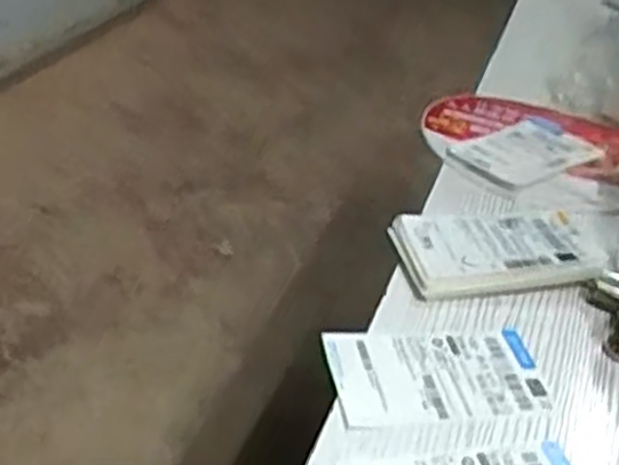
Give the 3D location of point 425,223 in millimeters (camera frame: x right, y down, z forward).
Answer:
(86, -6, 613)

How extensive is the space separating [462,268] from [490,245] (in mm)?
43

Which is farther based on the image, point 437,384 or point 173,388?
point 173,388

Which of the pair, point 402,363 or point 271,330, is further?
point 271,330

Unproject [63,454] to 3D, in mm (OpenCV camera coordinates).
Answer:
(-328, 295, 1110)

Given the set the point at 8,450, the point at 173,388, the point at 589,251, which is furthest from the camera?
the point at 173,388

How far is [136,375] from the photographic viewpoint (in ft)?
4.165

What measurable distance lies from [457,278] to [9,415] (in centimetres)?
85.6

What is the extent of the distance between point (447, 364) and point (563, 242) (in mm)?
153

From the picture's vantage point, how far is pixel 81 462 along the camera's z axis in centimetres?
110.0

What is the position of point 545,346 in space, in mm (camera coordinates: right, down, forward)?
(152, 73, 530)

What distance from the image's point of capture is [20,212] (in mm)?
1712

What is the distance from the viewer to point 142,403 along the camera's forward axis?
124.0 centimetres

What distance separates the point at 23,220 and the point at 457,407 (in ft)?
4.564

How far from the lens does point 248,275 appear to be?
1.664 metres

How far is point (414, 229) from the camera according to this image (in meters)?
0.609

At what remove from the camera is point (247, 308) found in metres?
1.577

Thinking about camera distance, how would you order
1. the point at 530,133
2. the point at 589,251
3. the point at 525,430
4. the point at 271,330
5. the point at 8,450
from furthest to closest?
the point at 271,330 > the point at 8,450 > the point at 530,133 > the point at 589,251 > the point at 525,430

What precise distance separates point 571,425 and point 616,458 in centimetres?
3.1

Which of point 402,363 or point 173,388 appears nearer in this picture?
point 402,363

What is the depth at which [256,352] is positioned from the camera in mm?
1564

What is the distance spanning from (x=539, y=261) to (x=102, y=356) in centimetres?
92.8

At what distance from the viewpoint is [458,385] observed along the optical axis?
0.493 meters
